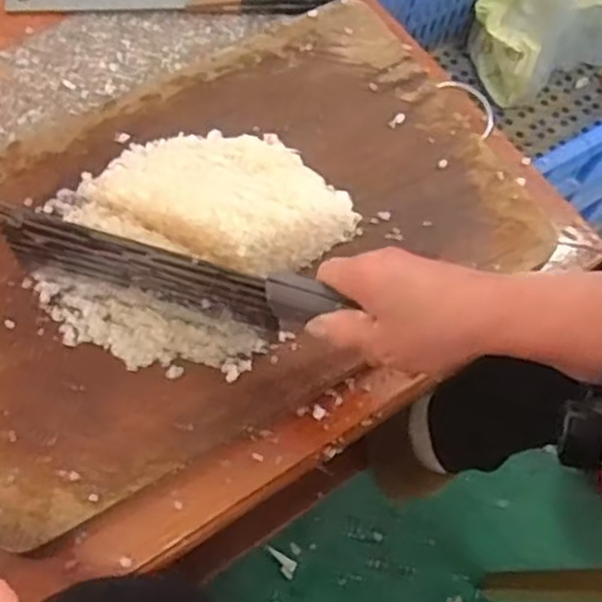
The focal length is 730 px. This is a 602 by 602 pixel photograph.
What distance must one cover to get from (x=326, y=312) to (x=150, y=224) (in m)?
0.169

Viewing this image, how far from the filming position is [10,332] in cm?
49.1

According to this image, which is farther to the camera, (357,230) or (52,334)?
(357,230)

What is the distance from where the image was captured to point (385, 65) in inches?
24.00

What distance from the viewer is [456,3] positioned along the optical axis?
3.771 ft

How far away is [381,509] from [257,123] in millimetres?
545

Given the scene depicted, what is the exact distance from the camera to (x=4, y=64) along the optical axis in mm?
627

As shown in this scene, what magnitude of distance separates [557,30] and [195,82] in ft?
2.634

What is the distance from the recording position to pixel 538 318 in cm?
34.6

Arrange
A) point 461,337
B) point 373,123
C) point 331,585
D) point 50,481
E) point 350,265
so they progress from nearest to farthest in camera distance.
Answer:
point 461,337, point 350,265, point 50,481, point 373,123, point 331,585

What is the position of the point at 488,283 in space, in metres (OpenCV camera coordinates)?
(0.091, -0.008, 0.366)

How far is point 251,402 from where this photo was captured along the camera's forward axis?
0.478 m

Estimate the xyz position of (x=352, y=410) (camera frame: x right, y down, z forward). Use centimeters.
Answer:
(3.5, 7.7, 51.5)

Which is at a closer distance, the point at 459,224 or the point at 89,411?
the point at 89,411

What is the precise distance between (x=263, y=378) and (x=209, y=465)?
70mm

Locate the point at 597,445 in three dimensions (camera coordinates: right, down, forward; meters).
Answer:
(0.144, 0.071, 0.368)

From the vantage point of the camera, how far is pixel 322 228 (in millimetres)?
514

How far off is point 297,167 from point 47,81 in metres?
0.249

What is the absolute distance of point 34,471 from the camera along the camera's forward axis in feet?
1.488

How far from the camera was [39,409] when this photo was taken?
47.0 cm

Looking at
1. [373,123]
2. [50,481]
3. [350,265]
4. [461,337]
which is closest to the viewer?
[461,337]

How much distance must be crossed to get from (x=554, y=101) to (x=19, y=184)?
3.069 feet

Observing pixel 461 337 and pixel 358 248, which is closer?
pixel 461 337
